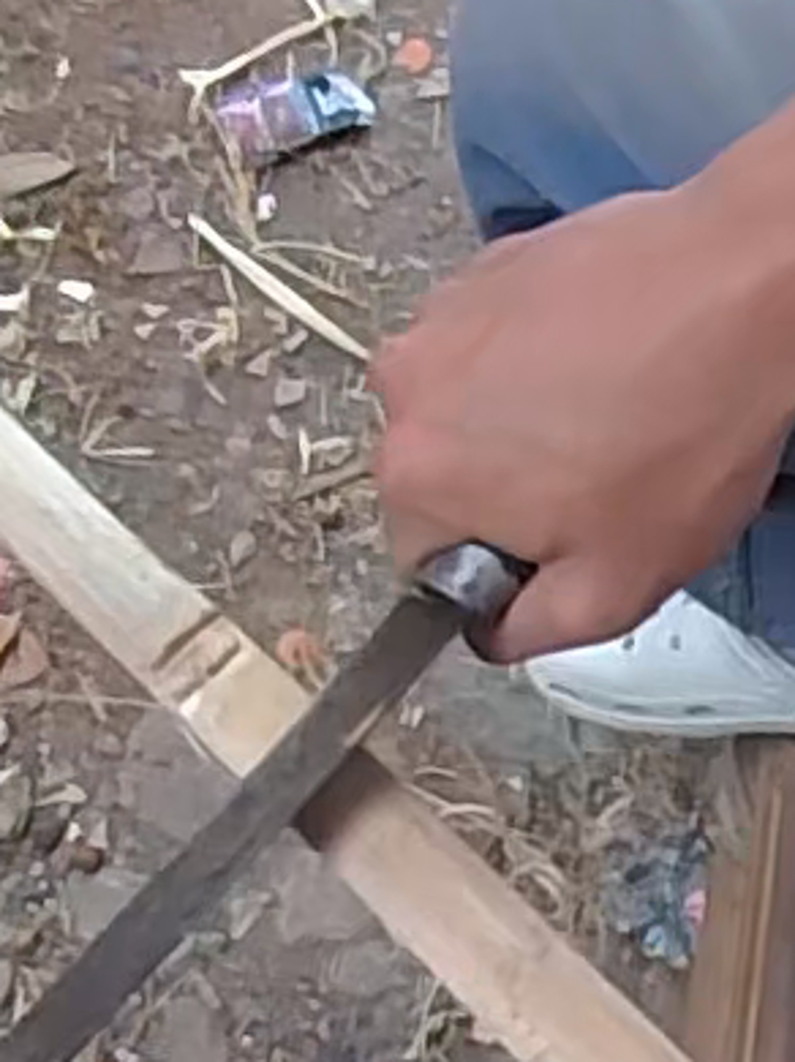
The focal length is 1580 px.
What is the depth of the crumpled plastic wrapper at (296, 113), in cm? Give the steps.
Endpoints: (225, 132), (363, 88)
Physical size: about 10.9 cm
Size in pixels = sqrt((363 - 225)^2 + (132 - 88)^2) = 145 px
Depth = focal length * physical size / size in pixels = 1580 * 10.9 / 145 = 118.8 cm
